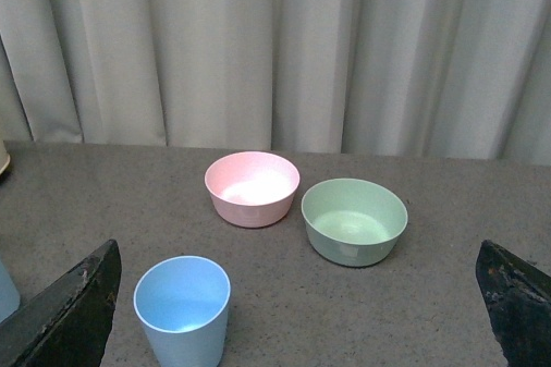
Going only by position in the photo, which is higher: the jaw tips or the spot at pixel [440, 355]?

The jaw tips

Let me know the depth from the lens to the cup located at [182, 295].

Roughly 39.1 cm

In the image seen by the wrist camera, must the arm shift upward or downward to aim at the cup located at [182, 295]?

Down

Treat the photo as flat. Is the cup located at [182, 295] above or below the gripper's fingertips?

Below

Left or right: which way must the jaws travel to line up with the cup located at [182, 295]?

Left

